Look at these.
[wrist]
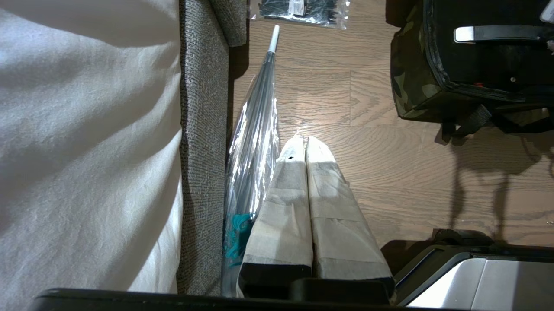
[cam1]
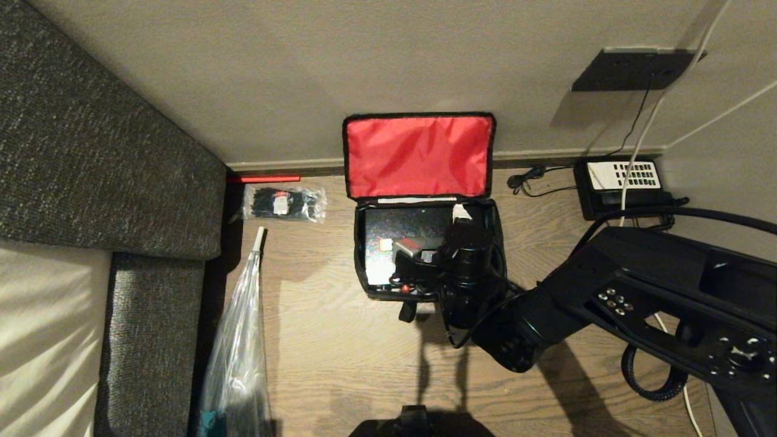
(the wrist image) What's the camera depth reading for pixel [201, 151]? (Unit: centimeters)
Measured from the camera, pixel [201, 151] is 36.4 centimeters away.
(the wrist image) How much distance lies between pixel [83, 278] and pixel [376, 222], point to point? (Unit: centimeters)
Pixel [376, 222] lies at a distance from pixel [83, 278] of about 56.9 centimeters.
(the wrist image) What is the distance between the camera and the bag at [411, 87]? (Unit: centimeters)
The distance from the camera to the bag at [411, 87] is 55.8 centimeters.
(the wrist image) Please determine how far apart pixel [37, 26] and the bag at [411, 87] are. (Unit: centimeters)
From pixel [37, 26] to the bag at [411, 87] it is 58.0 centimeters.
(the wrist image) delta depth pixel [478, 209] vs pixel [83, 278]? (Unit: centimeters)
The front-to-back separation from pixel [83, 278] back to pixel [478, 209] is 44.6 centimeters.
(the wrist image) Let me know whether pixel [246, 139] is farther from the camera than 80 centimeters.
No.
